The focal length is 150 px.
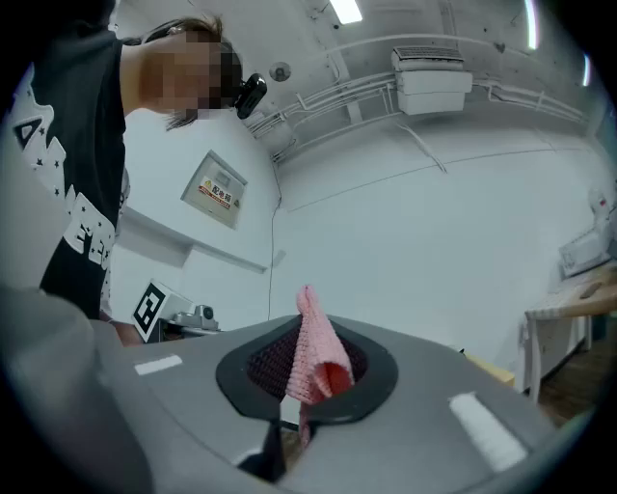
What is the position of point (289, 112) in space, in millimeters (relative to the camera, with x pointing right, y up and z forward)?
(-245, 1570, 1387)

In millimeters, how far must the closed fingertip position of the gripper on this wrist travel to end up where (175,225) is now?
963

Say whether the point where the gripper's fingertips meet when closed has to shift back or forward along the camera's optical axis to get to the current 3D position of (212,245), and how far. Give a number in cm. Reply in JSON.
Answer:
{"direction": "forward", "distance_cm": 76.5}

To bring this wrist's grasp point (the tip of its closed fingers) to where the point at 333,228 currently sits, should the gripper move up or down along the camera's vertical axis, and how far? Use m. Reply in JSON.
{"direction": "up", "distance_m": 0.190}

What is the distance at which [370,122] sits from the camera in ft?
4.83

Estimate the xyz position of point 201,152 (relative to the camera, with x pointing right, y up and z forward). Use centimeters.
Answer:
(-84.8, 71.1, 87.7)

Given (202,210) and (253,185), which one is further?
(253,185)

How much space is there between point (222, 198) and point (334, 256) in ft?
3.36

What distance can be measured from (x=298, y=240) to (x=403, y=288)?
0.97 m

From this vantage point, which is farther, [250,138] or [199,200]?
[250,138]

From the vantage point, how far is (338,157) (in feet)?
5.20

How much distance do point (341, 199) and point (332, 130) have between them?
1173mm

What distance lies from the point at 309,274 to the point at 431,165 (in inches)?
60.58

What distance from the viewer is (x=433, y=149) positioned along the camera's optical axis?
3.597 ft

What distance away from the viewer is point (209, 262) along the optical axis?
2.831 ft

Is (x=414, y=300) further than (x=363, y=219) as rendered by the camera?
No

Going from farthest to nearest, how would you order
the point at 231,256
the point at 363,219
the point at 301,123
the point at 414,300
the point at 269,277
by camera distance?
the point at 301,123
the point at 269,277
the point at 363,219
the point at 231,256
the point at 414,300

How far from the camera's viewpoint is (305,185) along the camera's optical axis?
1650mm

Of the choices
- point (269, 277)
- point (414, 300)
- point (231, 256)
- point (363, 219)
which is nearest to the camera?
point (414, 300)

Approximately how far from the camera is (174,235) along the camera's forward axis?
27.06 inches

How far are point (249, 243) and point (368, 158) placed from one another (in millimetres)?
1496

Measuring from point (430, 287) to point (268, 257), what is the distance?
1313mm

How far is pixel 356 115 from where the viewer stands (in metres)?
1.49

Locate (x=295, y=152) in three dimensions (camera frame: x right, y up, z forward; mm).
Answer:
(-208, 1288, 1871)

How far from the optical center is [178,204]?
69.4cm

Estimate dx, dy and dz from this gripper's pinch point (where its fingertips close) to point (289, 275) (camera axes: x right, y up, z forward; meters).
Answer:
(-0.177, -0.235, 1.181)

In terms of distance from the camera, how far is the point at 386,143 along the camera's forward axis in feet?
4.52
